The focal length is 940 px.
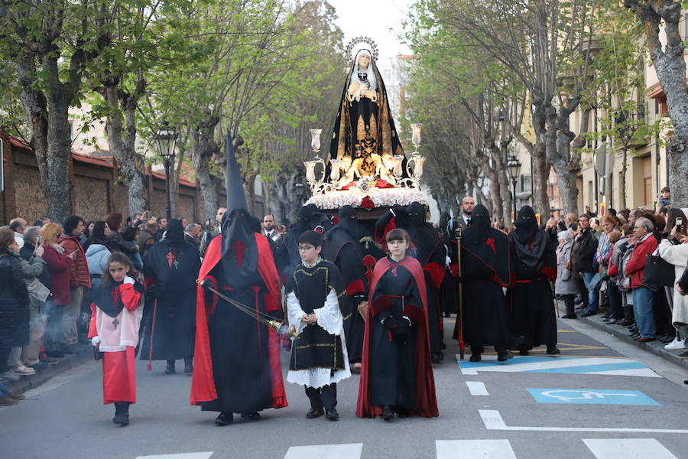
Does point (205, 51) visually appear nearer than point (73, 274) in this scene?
No

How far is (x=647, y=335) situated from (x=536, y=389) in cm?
400

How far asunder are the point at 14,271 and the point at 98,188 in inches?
797

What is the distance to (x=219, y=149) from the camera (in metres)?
31.2

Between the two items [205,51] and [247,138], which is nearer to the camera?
[205,51]

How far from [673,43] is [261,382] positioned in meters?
9.88

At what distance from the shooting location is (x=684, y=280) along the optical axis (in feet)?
31.6

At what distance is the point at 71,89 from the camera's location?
1536 cm

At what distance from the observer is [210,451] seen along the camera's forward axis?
23.0 ft

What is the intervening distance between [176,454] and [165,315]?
4.42 m

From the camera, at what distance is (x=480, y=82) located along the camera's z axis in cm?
3138

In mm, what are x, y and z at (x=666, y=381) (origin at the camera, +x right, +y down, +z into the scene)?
(3437, 1619, 10039)

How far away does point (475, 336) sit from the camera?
1139 cm

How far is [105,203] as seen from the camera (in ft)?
98.2

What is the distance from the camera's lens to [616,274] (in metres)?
14.4

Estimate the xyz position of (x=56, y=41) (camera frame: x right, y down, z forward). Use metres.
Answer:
(-4.57, -2.99, 14.99)

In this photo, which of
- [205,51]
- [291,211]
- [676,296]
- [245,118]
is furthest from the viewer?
[291,211]

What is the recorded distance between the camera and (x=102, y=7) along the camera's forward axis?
52.2 feet

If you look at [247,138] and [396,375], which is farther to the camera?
[247,138]

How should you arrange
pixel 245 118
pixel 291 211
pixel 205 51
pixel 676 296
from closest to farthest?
pixel 676 296 < pixel 205 51 < pixel 245 118 < pixel 291 211

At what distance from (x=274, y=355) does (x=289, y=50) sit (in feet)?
89.9

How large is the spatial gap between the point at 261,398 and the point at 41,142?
10101 millimetres

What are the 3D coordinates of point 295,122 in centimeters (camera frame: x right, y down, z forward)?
(-207, -457, 4006)
